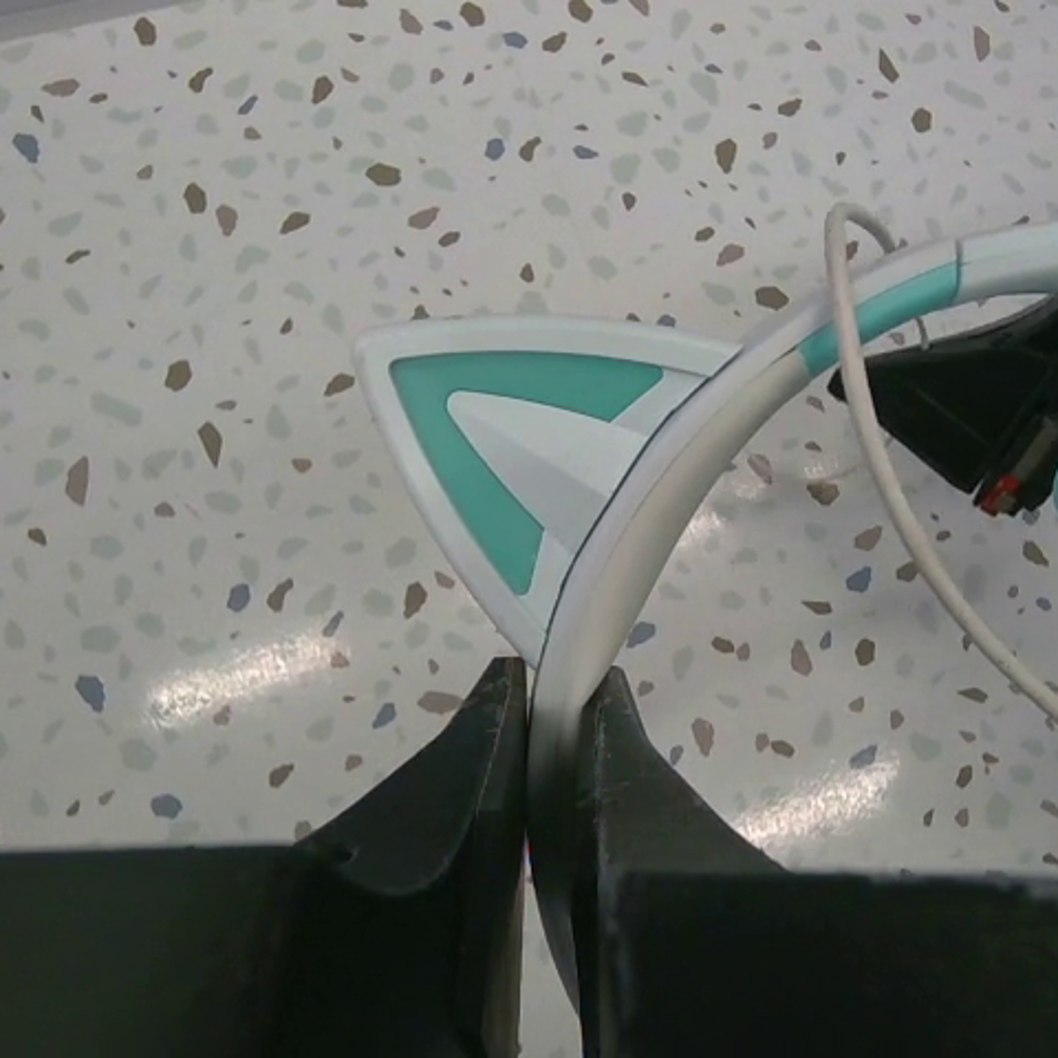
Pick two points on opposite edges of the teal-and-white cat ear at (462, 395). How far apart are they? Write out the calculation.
Actual span ≈ 3.9 cm
Edge pixels: (368, 335), (612, 490)
Apparent span = sqrt((612 - 368)^2 + (490 - 335)^2) = 289 px
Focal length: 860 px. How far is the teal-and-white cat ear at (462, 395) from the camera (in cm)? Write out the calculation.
Depth = focal length * actual span / apparent span = 860 * 3.9 / 289 = 11.6 cm
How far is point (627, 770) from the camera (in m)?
0.091
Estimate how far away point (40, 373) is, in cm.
48.4
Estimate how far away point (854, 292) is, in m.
0.110
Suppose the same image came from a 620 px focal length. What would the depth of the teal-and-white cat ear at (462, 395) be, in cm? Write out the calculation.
Depth = focal length * actual span / apparent span = 620 * 3.9 / 289 = 8.4 cm
